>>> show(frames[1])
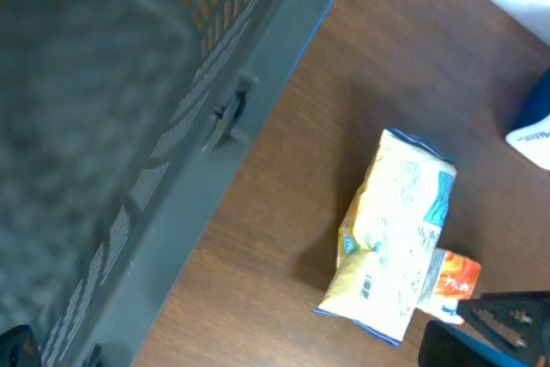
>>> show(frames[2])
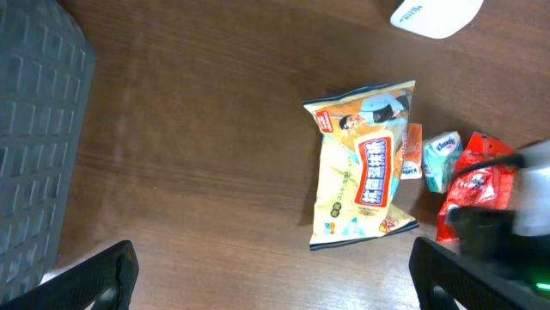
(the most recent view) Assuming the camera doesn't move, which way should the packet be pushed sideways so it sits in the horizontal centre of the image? left
